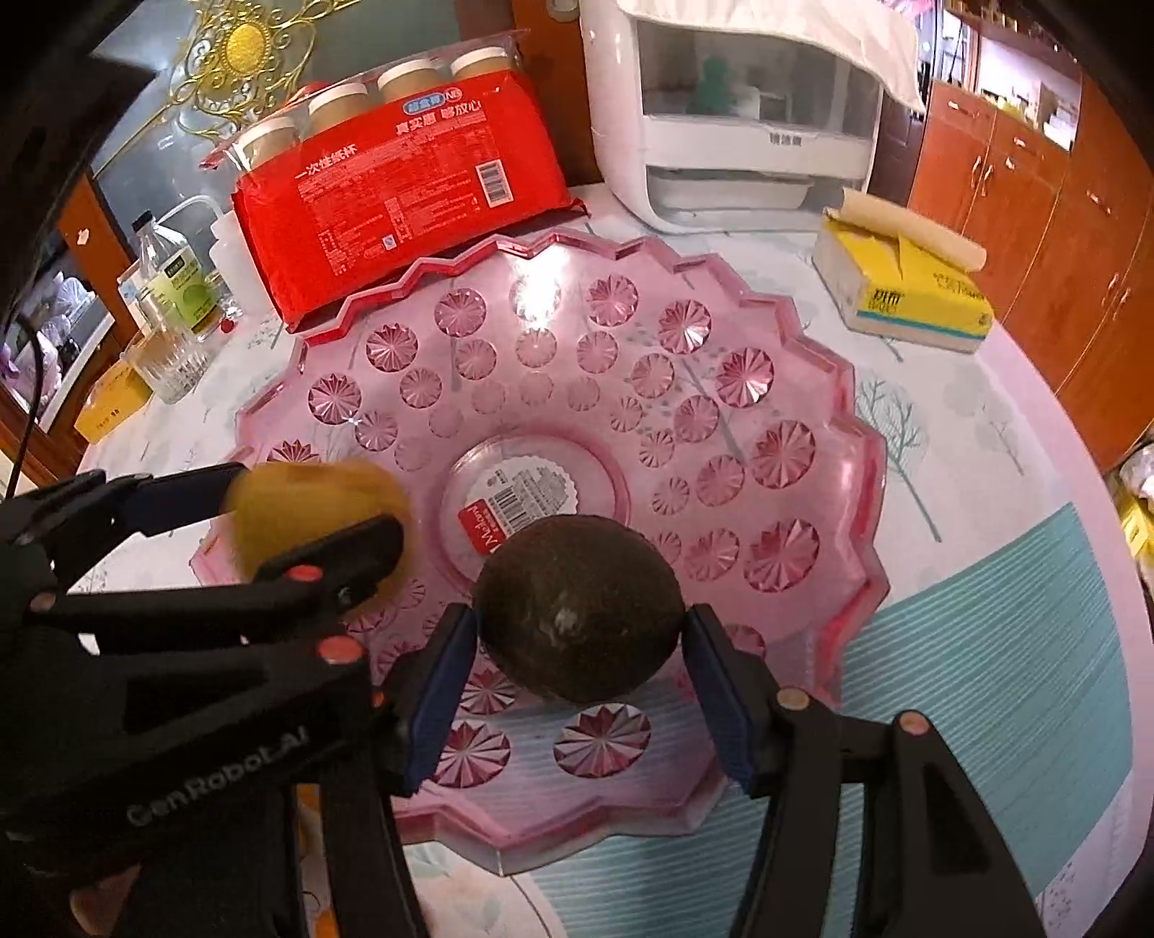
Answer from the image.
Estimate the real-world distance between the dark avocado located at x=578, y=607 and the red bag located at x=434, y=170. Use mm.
359

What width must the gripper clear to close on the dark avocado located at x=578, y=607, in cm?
5.2

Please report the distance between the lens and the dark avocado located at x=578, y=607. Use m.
0.101

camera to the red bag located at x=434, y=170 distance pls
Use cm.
27.4

